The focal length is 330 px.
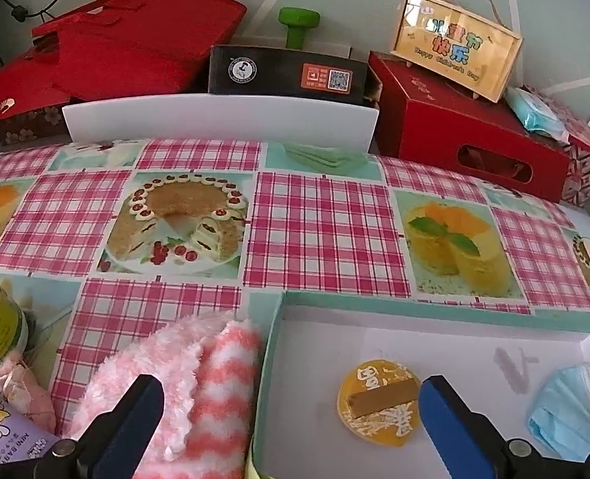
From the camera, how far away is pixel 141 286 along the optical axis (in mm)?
217

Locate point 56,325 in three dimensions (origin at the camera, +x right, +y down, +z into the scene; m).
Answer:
(-0.172, 0.055, 0.188)

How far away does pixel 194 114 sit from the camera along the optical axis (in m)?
0.360

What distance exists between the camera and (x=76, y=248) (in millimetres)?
233

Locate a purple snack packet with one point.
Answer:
(0, 438)

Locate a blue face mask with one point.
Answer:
[570, 416]

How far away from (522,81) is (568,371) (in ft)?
2.182

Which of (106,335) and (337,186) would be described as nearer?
(106,335)

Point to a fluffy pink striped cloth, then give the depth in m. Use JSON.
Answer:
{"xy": [188, 403], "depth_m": 0.131}

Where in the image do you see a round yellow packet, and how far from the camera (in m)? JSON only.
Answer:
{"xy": [380, 403], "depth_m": 0.158}

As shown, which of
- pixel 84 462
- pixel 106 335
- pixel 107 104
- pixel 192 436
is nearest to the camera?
pixel 84 462

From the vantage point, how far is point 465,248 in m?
0.274

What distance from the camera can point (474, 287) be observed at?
0.804ft

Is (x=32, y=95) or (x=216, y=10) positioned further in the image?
(x=216, y=10)

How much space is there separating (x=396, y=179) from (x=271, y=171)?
0.123m

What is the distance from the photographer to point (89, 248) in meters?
0.234

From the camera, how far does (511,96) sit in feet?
1.521

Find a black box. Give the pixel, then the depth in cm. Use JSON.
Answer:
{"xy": [288, 75], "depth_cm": 34.5}

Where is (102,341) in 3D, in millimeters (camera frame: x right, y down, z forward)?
(-128, 63, 186)

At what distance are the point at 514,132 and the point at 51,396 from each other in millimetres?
609

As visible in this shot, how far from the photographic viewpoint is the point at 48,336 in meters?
0.182

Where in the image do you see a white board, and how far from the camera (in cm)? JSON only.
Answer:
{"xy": [220, 118], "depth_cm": 36.4}
